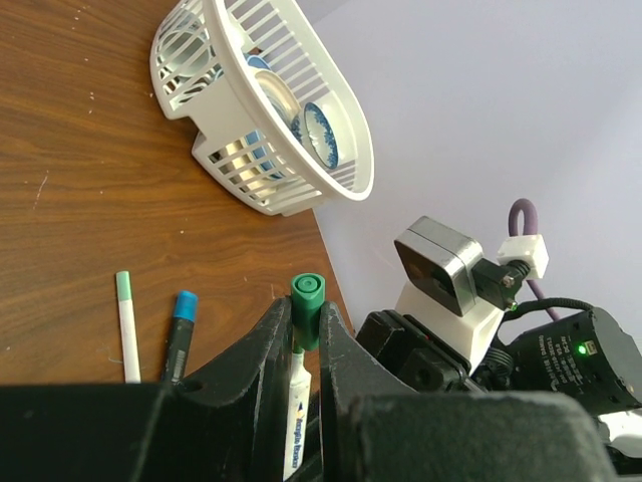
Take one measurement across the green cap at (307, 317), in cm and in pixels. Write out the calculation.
True size ~ 2.9 cm
Opposite edges: (307, 273), (307, 349)
Apparent size = 349 - 273 = 76 px
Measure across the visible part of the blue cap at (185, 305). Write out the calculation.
True size ~ 3.1 cm
Opposite edges: (183, 318), (189, 292)
Apparent size = sqrt((189 - 183)**2 + (318 - 292)**2) = 27 px
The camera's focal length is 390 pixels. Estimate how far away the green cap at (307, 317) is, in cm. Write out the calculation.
Distance = focal length * true size / apparent size = 390 * 2.9 / 76 = 14.9 cm
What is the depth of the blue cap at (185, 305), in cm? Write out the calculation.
Distance = focal length * true size / apparent size = 390 * 3.1 / 27 = 44.8 cm
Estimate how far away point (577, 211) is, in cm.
65.9
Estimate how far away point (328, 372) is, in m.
0.081
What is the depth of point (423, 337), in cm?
20.9
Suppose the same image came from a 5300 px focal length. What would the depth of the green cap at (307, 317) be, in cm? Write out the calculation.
Distance = focal length * true size / apparent size = 5300 * 2.9 / 76 = 202.2 cm
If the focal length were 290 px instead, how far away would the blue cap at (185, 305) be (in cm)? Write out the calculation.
Distance = focal length * true size / apparent size = 290 * 3.1 / 27 = 33.3 cm
